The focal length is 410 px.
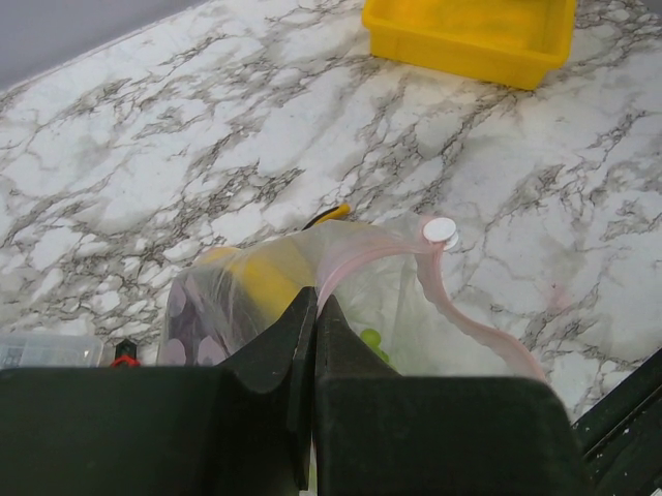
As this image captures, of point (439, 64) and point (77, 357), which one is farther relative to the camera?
point (439, 64)

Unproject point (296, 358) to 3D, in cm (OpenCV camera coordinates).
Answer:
(-0.8, 2.2, 8.4)

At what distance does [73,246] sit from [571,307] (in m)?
0.539

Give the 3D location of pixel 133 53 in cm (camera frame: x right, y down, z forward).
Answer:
(-27.6, -27.6, 55.3)

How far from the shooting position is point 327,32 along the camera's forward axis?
56.3 centimetres

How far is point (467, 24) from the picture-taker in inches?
22.09

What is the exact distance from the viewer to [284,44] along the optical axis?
1.819 ft

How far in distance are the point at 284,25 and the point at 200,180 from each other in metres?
0.269

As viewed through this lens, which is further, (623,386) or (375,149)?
(375,149)

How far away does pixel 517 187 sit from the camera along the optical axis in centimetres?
46.7

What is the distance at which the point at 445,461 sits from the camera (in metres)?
0.028

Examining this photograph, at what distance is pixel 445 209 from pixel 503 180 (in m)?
0.081

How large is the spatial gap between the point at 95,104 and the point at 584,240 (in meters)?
0.618

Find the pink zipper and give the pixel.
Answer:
[455,310]

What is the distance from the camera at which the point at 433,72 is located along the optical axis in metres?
0.532

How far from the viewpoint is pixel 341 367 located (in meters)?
0.079

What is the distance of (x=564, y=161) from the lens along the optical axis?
0.479 m

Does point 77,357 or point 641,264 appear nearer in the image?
point 77,357
